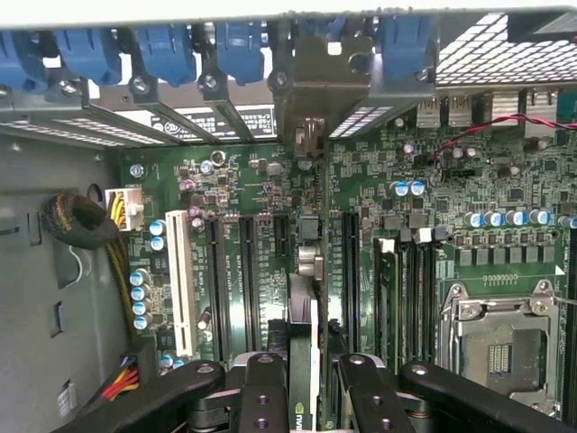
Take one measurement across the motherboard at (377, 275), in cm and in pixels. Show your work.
Physical size ≈ 27.0 cm
Endpoints: (133, 288), (568, 265)
Size in pixels = sqrt((568 - 133)^2 + (288 - 265)^2) = 436 px
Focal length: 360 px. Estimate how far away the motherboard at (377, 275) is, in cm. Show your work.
Distance from the camera = focal length * physical size / size in pixels = 360 * 27.0 / 436 = 22.3 cm
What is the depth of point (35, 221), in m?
0.149
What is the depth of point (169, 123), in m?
0.140
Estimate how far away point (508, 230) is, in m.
0.218
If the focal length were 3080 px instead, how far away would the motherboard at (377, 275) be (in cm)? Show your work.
Distance from the camera = focal length * physical size / size in pixels = 3080 * 27.0 / 436 = 190.7 cm
